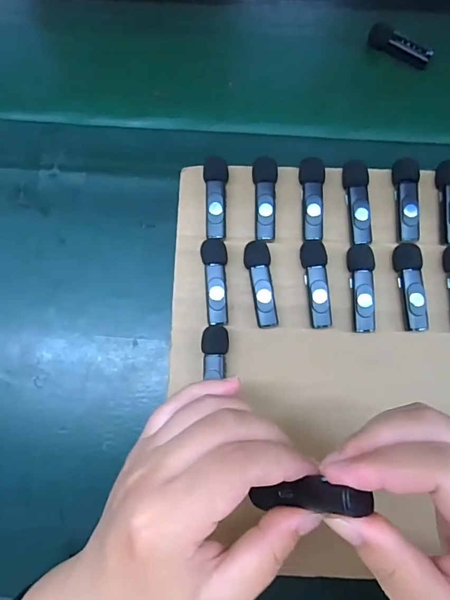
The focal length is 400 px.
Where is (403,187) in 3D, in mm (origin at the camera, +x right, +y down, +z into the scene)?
(135, -86, 306)

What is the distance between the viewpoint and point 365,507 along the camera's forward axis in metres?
0.162

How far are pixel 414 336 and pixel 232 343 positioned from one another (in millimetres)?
135

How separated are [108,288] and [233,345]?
13.1 cm

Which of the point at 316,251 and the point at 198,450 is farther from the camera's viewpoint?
the point at 316,251

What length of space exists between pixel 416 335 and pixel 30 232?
1.103 feet

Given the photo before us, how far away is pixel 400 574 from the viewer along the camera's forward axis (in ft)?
0.492

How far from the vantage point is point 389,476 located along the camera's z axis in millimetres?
151

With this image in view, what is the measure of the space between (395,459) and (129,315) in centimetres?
25.2

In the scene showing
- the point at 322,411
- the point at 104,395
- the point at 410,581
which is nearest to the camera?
the point at 410,581

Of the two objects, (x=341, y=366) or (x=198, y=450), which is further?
(x=341, y=366)

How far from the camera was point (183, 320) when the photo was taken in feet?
0.999

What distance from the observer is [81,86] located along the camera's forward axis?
0.432 metres

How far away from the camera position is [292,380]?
0.296 metres

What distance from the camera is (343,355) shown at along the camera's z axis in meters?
0.301

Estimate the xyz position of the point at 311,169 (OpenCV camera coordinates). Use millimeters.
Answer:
(67, -101, 310)

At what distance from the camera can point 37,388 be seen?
1.123 ft

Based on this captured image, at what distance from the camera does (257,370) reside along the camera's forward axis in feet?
0.967

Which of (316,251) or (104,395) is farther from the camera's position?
(104,395)

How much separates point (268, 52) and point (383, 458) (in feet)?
1.400

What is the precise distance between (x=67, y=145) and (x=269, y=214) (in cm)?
21.5

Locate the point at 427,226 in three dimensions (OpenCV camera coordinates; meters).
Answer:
(0.160, -0.059, 0.320)

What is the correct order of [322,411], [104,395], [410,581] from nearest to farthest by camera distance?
[410,581] < [322,411] < [104,395]
